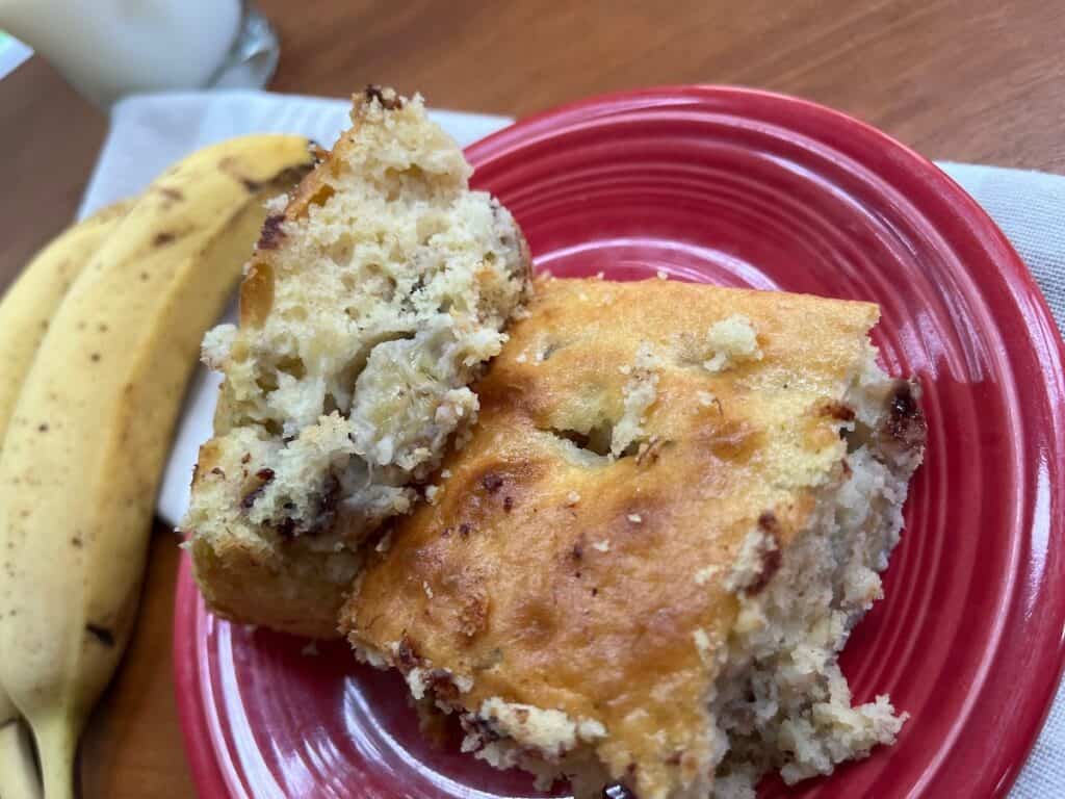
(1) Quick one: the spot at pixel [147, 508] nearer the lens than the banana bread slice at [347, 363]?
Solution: nope
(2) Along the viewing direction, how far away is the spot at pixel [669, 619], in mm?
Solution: 185mm
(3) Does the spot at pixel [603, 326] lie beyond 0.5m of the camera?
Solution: nope
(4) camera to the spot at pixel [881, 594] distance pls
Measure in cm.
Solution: 21.1cm
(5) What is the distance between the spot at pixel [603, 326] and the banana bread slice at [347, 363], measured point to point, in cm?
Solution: 4.2cm
